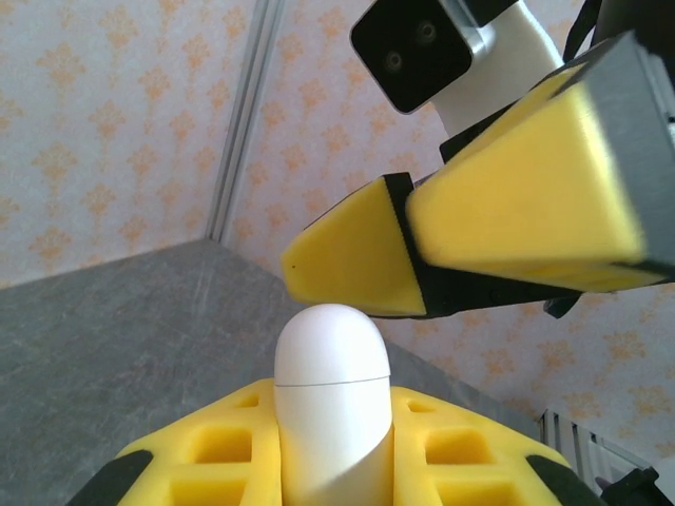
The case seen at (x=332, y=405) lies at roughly 2.6in from the camera.
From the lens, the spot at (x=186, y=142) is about 29.3in away.
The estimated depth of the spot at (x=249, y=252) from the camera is 35.5in.
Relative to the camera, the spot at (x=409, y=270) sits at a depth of 6.4in.
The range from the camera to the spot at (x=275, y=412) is 2.8in.
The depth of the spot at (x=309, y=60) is 29.5in.
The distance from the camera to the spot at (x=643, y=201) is 3.0in.
